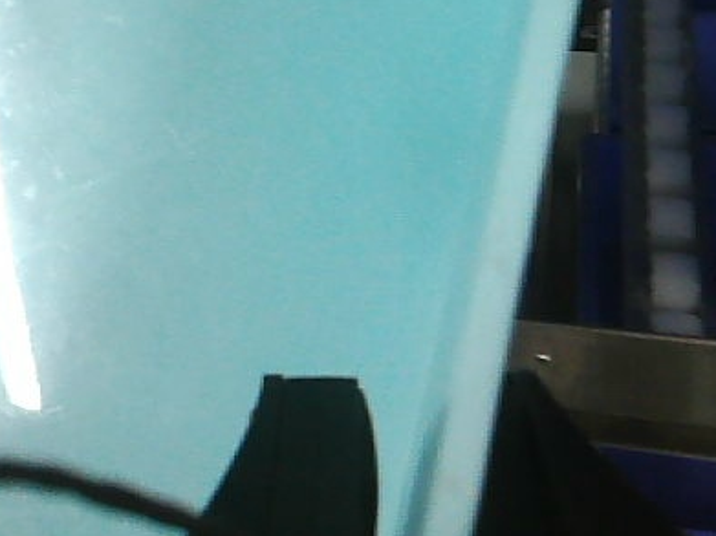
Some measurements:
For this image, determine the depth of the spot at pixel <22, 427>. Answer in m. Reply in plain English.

The depth of the spot at pixel <22, 427> is 0.182 metres.

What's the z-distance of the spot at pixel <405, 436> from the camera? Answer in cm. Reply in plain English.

Seen from the camera, the spot at pixel <405, 436> lies at a depth of 17.2 centimetres.

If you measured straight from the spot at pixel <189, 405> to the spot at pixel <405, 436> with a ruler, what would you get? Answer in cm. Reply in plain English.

Going straight from the spot at pixel <189, 405> to the spot at pixel <405, 436> covers 4.4 centimetres.

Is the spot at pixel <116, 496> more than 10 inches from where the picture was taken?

no

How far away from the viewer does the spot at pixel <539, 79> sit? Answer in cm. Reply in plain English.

The spot at pixel <539, 79> sits 12.3 centimetres from the camera.

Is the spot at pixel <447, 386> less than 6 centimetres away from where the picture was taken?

no

